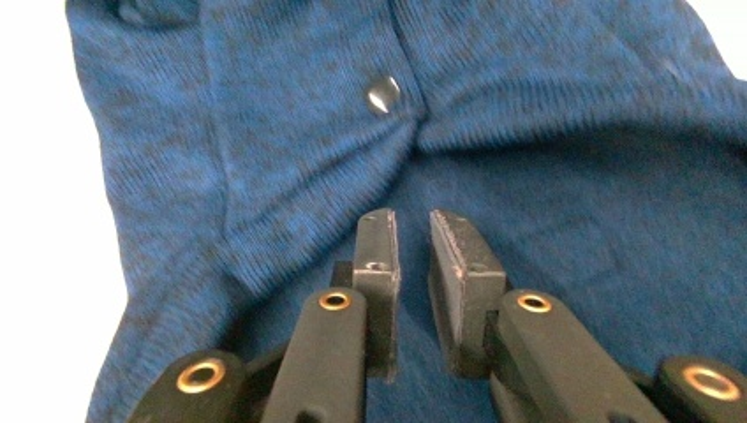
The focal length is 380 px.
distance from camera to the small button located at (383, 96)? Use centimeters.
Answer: 11.0cm
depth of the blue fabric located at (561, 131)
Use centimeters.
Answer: 9.2cm
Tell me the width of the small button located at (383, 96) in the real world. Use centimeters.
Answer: 1.0cm
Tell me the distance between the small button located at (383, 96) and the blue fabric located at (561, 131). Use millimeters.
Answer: 48mm
